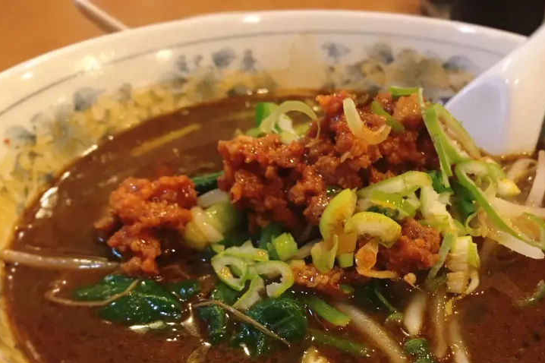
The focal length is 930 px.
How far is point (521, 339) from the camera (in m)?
0.264
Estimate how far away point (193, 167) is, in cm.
32.9
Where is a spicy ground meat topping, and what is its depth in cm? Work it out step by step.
Pixel: (321, 161)
Edges: (222, 190), (424, 127)
Size in pixels = sqrt((424 - 222)^2 + (190 - 127)^2) = 212 px
True size ≈ 6.4 cm
Depth = focal length * true size / size in pixels = 930 * 6.4 / 212 = 28.1 cm
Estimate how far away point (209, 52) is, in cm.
35.6
